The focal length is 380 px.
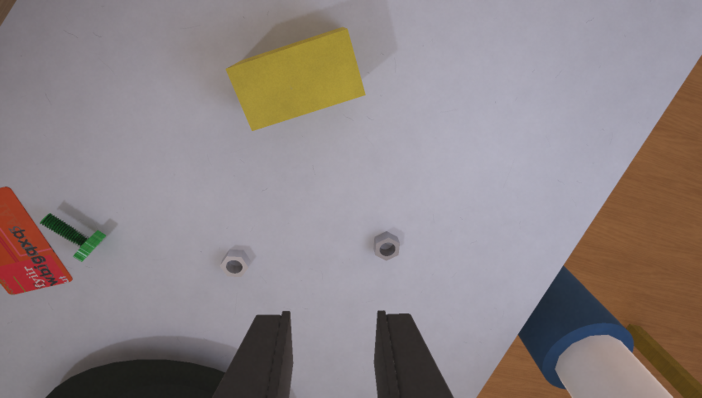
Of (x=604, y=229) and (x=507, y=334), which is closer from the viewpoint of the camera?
(x=507, y=334)

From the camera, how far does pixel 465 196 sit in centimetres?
29.8

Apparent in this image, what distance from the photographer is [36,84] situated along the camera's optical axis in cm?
24.0

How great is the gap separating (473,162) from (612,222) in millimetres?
1308

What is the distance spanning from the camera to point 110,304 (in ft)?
1.040

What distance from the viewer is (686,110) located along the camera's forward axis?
3.760 feet

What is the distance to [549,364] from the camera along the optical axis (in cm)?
36.2

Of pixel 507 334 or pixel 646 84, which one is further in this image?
pixel 507 334

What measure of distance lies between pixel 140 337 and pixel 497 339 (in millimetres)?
334

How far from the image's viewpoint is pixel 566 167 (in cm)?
29.4

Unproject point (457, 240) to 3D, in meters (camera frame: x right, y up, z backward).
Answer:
(0.089, -0.035, -0.316)

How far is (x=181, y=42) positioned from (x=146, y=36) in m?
0.021

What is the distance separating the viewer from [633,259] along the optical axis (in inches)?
54.53

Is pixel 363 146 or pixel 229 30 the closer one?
pixel 229 30

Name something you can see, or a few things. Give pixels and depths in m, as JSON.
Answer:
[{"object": "block", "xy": [297, 79], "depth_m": 0.206}, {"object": "bolt", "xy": [74, 235], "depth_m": 0.271}, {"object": "nut", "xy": [389, 251], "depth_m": 0.309}, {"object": "card", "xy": [25, 250], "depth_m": 0.288}]

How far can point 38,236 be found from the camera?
284mm

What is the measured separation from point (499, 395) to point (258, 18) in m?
1.876

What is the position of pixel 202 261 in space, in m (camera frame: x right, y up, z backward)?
(-0.121, -0.051, -0.306)
